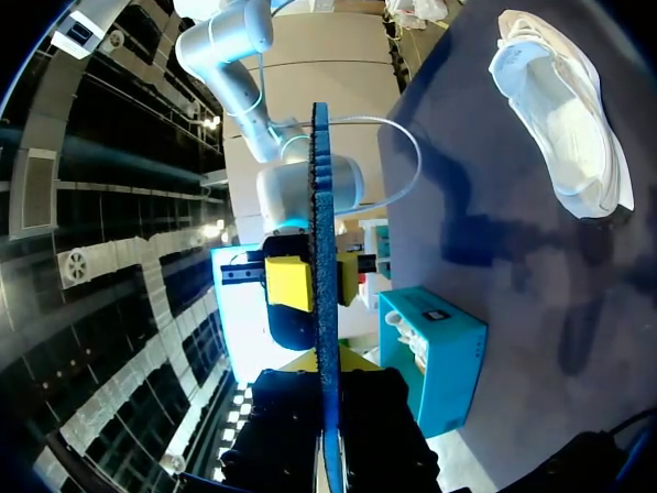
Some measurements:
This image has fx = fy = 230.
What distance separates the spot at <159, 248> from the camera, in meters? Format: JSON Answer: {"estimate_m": 4.135}
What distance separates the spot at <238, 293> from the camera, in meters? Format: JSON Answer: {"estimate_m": 1.506}
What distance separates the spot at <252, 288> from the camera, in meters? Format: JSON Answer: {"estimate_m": 1.512}
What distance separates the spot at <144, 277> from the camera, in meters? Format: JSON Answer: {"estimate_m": 3.613}
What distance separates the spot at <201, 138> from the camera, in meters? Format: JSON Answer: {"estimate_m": 5.505}
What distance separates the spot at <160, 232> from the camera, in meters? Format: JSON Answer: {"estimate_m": 4.191}
